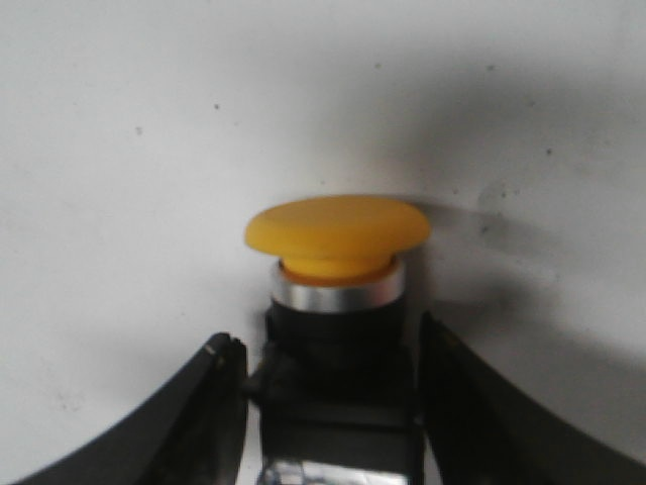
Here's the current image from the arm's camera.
the move, not forward, that aims the claw at the round yellow mushroom cap? Approximately 0.0 centimetres to the right and 3.7 centimetres up.
From this vantage point, how far off is the round yellow mushroom cap? Around 9.4 centimetres.
